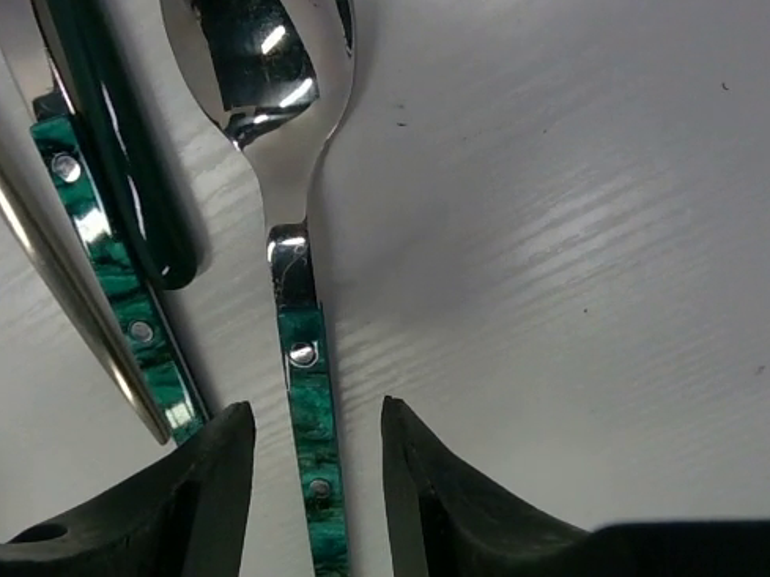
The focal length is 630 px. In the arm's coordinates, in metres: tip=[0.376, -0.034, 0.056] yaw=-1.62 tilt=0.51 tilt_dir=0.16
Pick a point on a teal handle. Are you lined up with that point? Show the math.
Teal handle: at (144, 205)
Where the gripper would land: (329, 370)
Offset right in the picture ≈ -0.047 m
Offset up in the picture ≈ 0.045 m
Picture right, in the arm's axes = (cos(yaw), sin(yaw)) = (cos(-1.62), sin(-1.62)) = (-0.049, -0.999)
Picture up, in the arm's axes = (-sin(yaw), cos(yaw)) = (0.999, -0.049)
Move = offset right × picture right + offset up × picture up = -0.047 × (-0.049, -0.999) + 0.045 × (0.999, -0.049) = (0.047, 0.045) m
Target = tip + move = (0.376, -0.034) + (0.047, 0.045) = (0.423, 0.011) m
Distance to move = √(0.047² + 0.045²) = 0.065 m
Lined up (within 0.02 m)? 0.065 ≥ 0.02, so no
